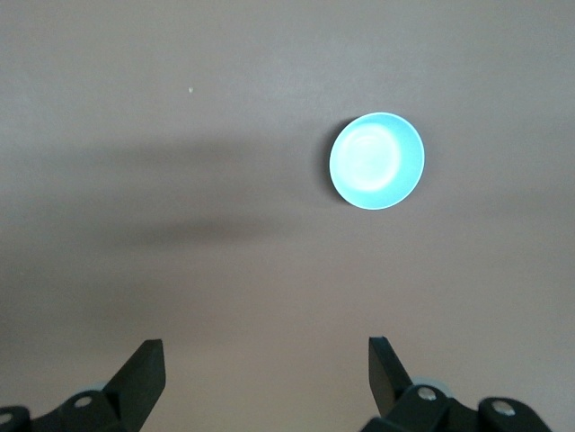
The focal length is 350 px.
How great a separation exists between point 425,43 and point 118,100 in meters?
0.39

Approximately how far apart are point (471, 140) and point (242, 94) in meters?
0.31

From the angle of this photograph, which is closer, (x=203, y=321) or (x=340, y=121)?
(x=340, y=121)

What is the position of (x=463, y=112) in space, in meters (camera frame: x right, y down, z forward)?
(0.228, -0.138, 0.454)

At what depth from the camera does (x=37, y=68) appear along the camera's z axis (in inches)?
16.02

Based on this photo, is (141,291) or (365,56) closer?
(365,56)

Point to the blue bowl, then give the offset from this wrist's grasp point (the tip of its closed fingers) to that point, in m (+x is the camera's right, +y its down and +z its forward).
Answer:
[375,161], offset (0.125, -0.134, 0.296)

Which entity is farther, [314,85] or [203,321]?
[203,321]

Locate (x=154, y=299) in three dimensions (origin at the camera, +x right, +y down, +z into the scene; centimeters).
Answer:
(-19.3, 11.7, 49.6)

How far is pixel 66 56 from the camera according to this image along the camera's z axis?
405 millimetres

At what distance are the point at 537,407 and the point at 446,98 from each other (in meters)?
0.56

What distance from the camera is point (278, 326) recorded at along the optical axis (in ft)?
1.71

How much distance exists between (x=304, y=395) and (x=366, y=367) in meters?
0.11

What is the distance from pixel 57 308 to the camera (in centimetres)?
49.0

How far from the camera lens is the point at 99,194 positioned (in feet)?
1.48

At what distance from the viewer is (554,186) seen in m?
0.49

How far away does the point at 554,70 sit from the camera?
44.7 cm

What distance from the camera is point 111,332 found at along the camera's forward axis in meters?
0.51
